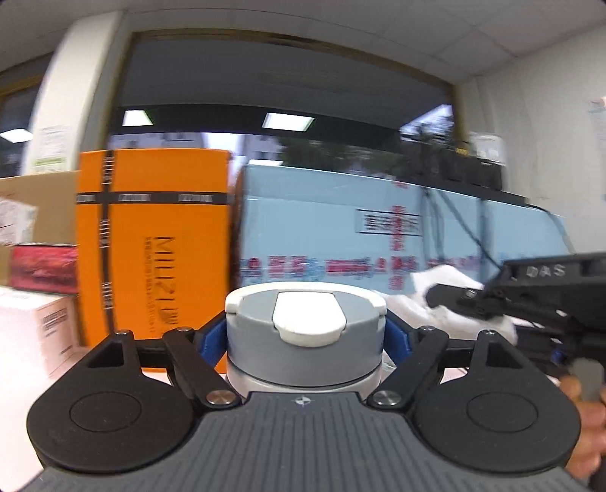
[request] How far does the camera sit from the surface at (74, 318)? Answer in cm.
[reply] Looks like 33.3 centimetres.
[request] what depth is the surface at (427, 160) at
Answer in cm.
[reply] Maybe 51.7 centimetres.
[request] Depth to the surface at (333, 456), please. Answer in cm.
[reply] Roughly 4.4 centimetres.
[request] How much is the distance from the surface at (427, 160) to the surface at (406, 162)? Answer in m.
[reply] I get 0.047 metres.
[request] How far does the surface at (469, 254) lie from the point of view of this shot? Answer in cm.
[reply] About 52.6 centimetres.
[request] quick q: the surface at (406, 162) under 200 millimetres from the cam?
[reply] no
